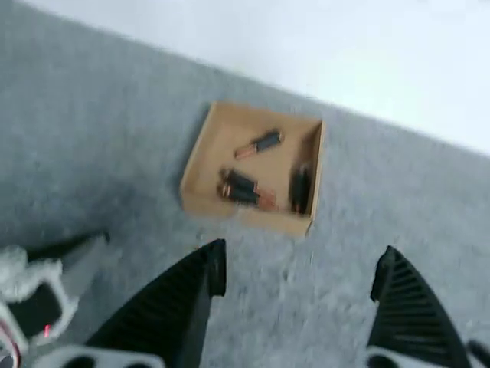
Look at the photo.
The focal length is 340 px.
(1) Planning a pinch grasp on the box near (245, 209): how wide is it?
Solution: 0.157 m
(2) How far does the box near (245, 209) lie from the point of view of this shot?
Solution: I'd estimate 0.376 m.
